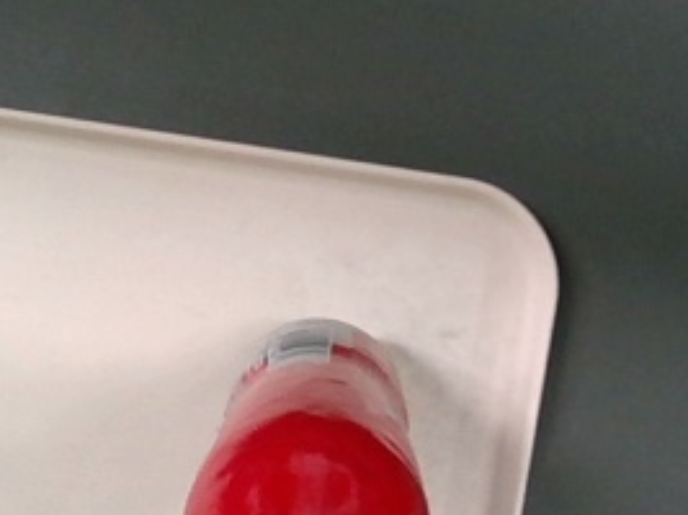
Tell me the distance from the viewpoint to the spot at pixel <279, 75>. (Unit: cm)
34.0cm.
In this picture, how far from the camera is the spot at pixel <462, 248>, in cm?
33.1cm.
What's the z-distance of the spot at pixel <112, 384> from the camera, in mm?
339mm.
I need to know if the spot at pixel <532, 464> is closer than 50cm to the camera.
Yes.
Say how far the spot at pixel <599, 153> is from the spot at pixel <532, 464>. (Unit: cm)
10.5cm.
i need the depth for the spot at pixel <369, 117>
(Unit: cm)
33.7cm.
